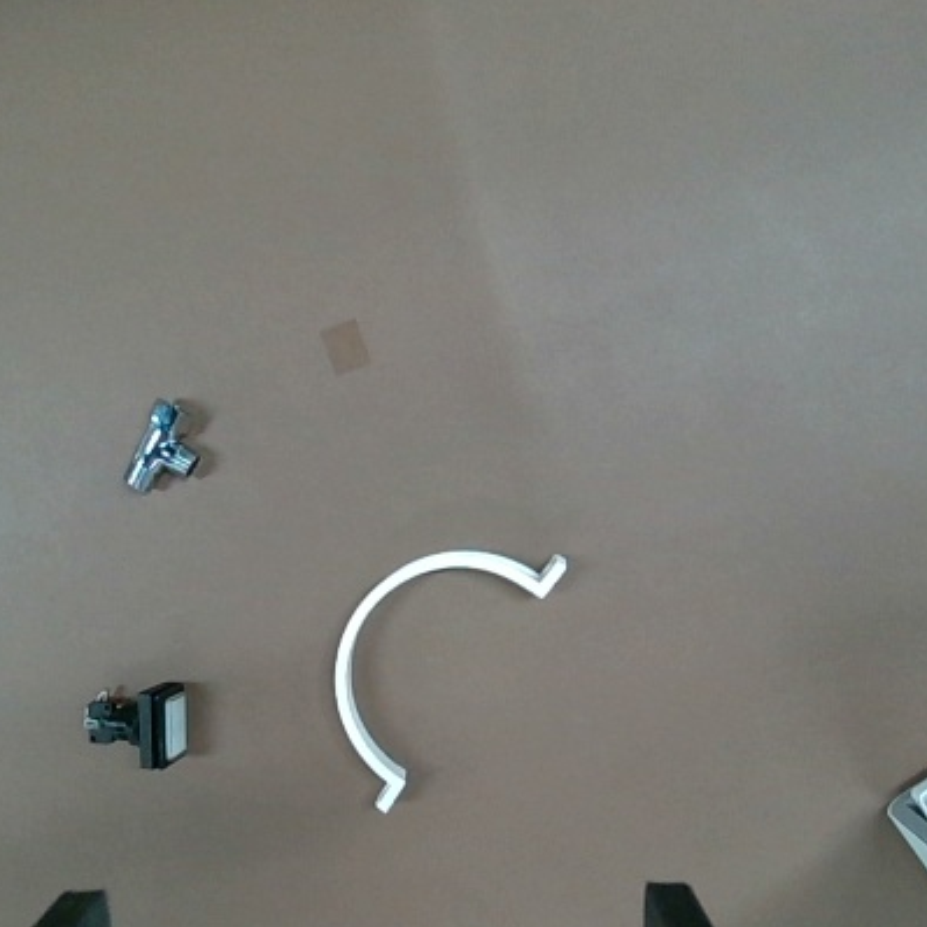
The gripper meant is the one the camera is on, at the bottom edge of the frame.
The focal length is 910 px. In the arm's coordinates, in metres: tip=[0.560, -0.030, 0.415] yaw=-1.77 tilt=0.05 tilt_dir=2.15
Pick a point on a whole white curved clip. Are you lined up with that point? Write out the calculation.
Whole white curved clip: at (455, 560)
Going straight down, the gripper lands at: (444, 582)
Error right in the picture ≈ 0.007 m
Error up in the picture ≈ 0.015 m
Picture right, in the arm's axes = (cos(yaw), sin(yaw)) = (cos(-1.77), sin(-1.77)) = (-0.198, -0.980)
Picture up, in the arm's axes = (-sin(yaw), cos(yaw)) = (0.980, -0.198)
Move = error right × picture right + error up × picture up = 0.007 × (-0.198, -0.980) + 0.015 × (0.980, -0.198) = (0.013, -0.010) m
Target = tip + move = (0.560, -0.030) + (0.013, -0.010) = (0.573, -0.040) m
Distance to move = √(0.013² + (-0.010)²) = 0.016 m
Lined up (within 0.02 m)? 0.016 < 0.02, so yes
